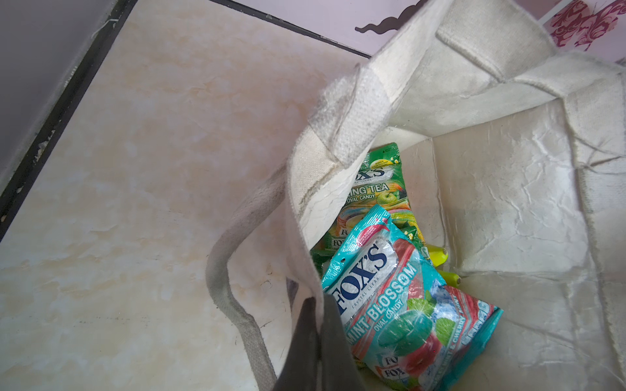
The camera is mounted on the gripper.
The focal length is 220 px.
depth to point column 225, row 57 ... 39.8 centimetres
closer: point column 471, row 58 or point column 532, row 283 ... Point column 471, row 58
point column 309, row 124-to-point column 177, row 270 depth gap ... 17.6 centimetres
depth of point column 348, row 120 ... 9.9 centimetres
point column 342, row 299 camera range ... 21.6 centimetres
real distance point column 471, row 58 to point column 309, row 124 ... 11.3 centimetres
